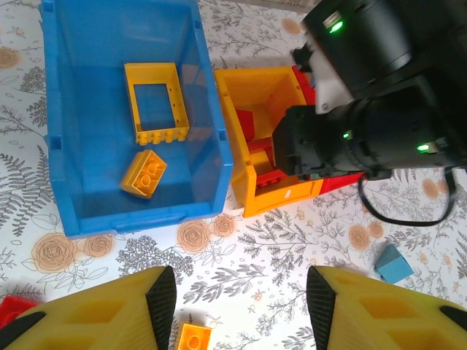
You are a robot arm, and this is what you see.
(1) Starting at the blue brick at (392, 267) in the picture, which horizontal direction leads toward the orange lego at (143, 175), left or right?
Solution: Left.
(2) If this photo were flipped top-to-bottom, would the blue brick at (392, 267) be to the right or left of the orange lego at (143, 175)?
Solution: Right.
